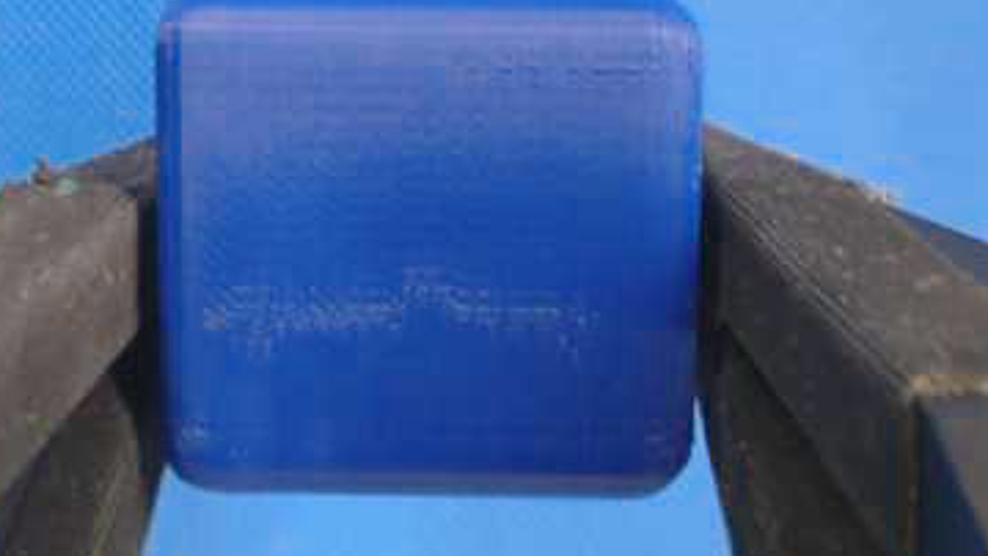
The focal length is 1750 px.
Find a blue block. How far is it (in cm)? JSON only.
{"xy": [430, 166], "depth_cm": 13.0}
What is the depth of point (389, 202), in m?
0.13
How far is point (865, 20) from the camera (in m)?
0.22
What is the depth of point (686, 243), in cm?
13.1
